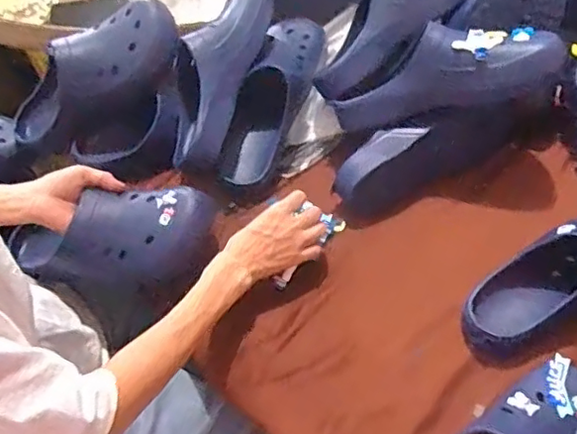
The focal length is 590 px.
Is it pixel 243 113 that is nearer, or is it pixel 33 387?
pixel 33 387

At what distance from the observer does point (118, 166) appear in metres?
0.848

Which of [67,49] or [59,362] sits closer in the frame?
[59,362]

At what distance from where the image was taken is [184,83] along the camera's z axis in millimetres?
806

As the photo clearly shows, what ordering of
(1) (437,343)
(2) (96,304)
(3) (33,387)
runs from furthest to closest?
1. (2) (96,304)
2. (1) (437,343)
3. (3) (33,387)

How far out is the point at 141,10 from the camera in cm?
80.8

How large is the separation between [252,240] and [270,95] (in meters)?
0.232

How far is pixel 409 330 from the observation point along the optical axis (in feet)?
2.269

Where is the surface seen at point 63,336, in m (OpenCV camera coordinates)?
(-0.267, 0.142, 0.721)

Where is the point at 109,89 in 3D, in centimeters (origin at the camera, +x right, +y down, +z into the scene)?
(-24.5, -17.4, 82.2)

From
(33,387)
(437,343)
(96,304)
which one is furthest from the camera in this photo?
(96,304)

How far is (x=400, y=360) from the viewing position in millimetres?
670

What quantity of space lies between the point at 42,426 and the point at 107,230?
0.291 metres

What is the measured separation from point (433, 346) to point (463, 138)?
28.5 centimetres

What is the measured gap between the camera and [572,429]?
1.801ft

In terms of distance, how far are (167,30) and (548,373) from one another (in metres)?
0.631

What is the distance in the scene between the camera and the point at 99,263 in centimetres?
73.4

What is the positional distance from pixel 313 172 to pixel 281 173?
4.7cm

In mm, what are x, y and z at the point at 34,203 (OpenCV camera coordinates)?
(-299, -16, 712)

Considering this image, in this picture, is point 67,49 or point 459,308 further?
point 67,49

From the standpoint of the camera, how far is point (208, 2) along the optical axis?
106.1 centimetres

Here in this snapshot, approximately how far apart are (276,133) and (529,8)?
0.369 meters

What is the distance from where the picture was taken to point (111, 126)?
0.844 meters
